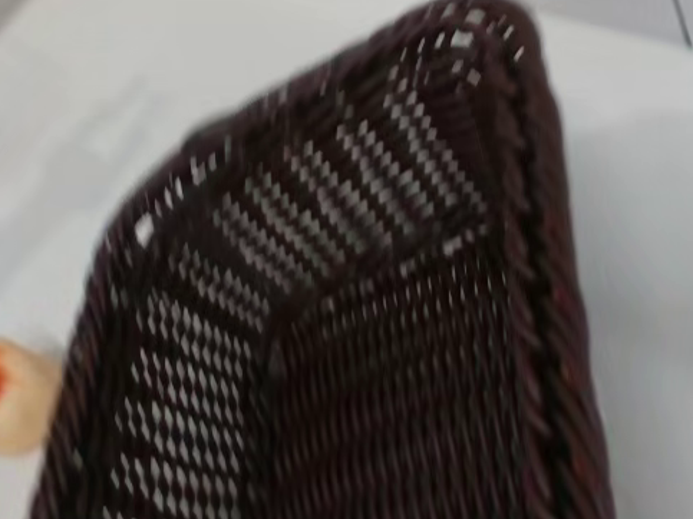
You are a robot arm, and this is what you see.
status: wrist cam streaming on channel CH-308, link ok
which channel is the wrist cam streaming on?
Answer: The wrist cam is streaming on channel CH-308.
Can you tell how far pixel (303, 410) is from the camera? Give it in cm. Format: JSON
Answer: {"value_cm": 35.2}
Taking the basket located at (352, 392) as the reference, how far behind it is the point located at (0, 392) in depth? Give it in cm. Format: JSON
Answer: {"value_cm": 5.4}
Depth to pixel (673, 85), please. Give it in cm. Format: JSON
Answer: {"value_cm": 36.2}
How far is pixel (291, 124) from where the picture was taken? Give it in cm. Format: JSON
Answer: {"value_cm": 32.8}
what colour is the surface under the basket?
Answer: white or pale grey
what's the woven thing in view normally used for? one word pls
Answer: Storage
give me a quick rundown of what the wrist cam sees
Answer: A woven basket fills most of the view, with nothing visible inside the part that's in frame. It sits on a pale, smooth surface, and a rounded object with a reddish spot is partly cut off at the left edge. The image is a bit blurry.
